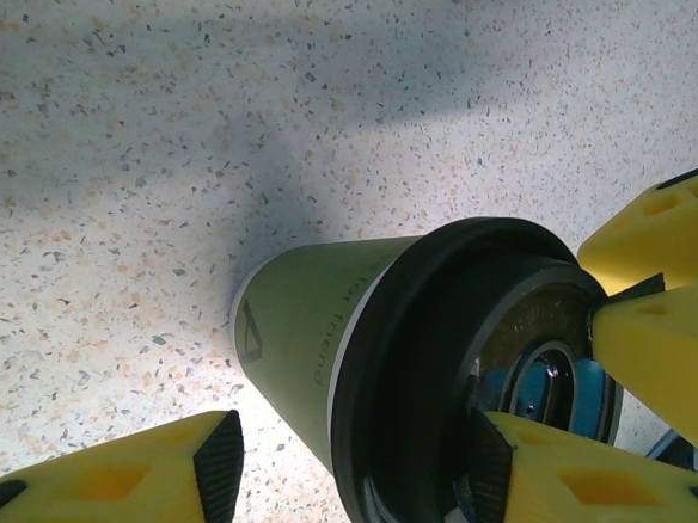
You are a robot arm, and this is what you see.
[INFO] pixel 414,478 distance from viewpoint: 8.7 centimetres.
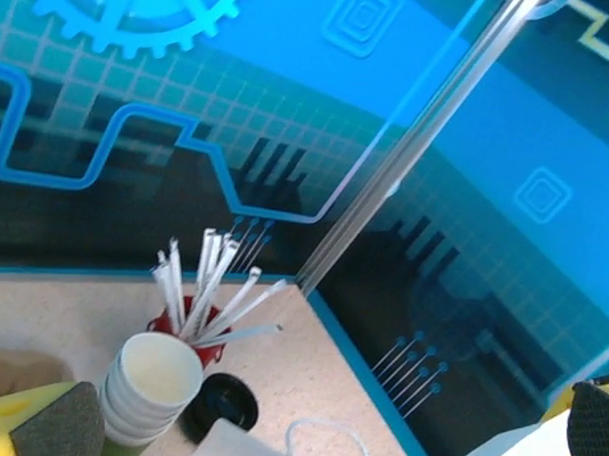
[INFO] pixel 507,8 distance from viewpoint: 87.5 centimetres.
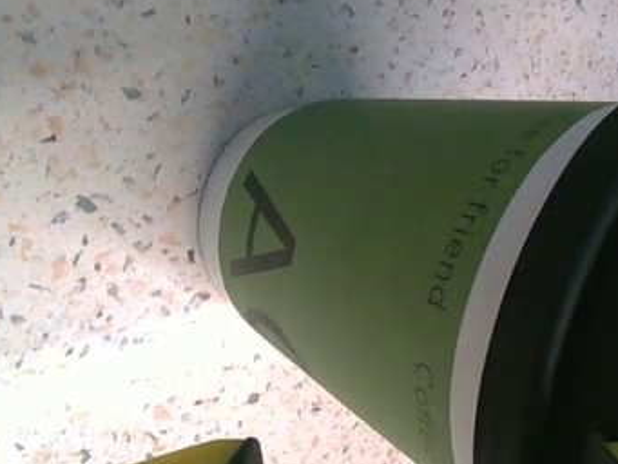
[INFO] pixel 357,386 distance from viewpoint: 12.5 centimetres.
